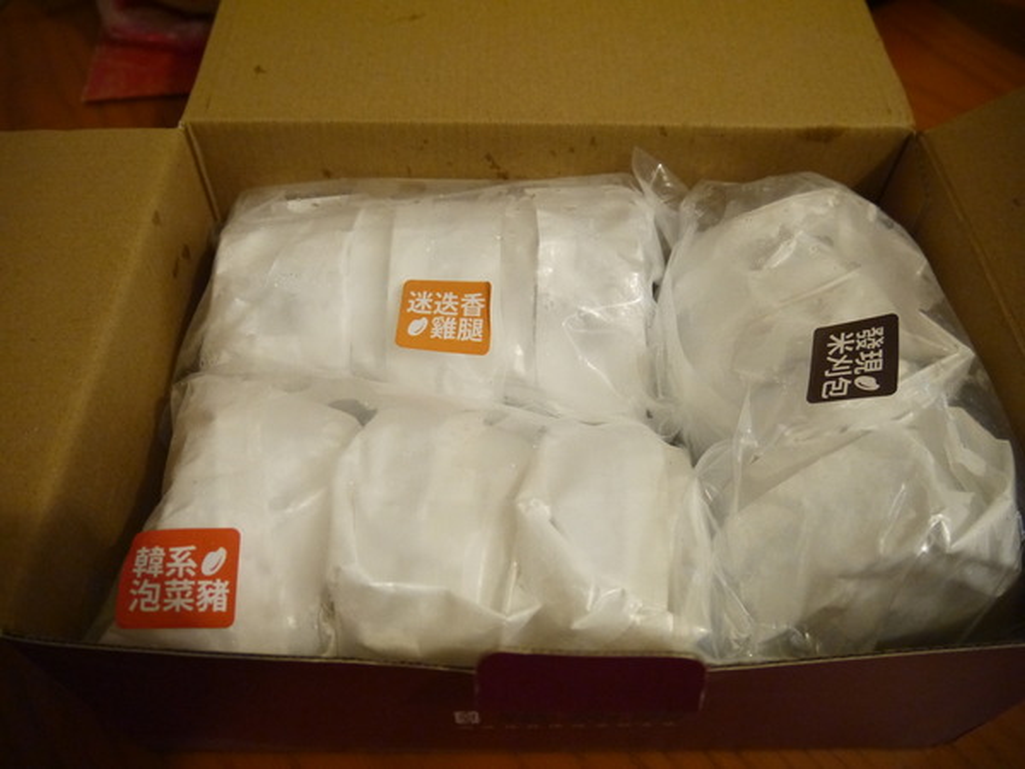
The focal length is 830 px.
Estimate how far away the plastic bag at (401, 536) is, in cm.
25.8
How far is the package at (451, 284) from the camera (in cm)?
30.3
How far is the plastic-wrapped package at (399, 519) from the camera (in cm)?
25.8
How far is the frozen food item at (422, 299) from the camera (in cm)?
30.3
